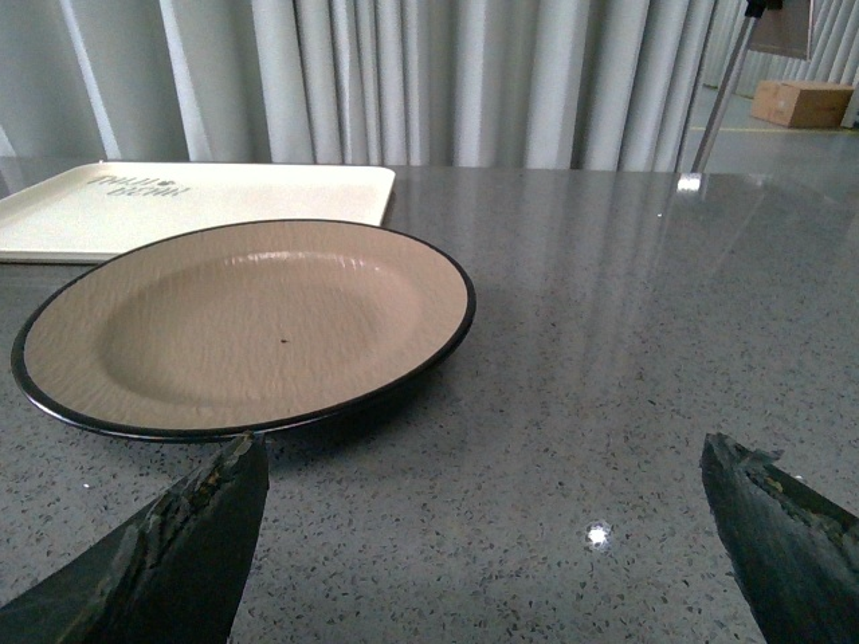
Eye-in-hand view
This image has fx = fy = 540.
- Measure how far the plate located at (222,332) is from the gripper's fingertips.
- Roughly 9.3 in
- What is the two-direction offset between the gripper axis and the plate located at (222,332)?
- Left: 4.9 in; down: 3.2 in
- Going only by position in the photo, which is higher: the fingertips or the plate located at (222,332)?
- The plate located at (222,332)
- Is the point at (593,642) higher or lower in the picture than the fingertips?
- Lower
